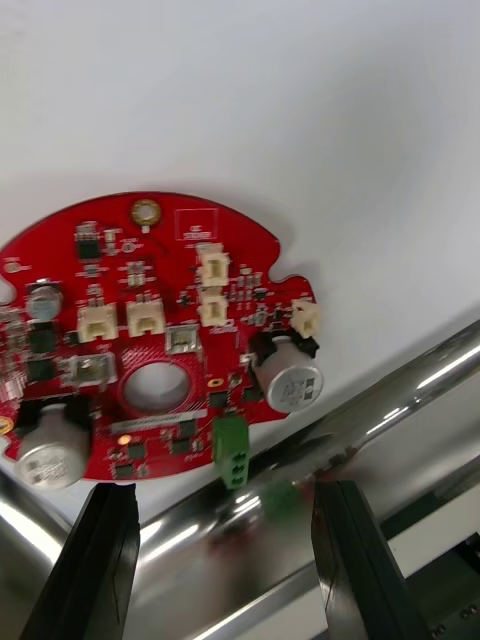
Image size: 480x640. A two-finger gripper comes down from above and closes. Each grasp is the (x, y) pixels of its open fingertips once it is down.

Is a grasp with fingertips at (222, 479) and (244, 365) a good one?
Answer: No

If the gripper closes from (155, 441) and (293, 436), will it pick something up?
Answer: Yes

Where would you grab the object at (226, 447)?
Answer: [[176, 443], [274, 439]]

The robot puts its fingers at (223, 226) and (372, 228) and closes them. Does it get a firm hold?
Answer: No

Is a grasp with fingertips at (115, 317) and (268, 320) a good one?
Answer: No

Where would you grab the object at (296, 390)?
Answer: [[212, 353], [345, 340]]

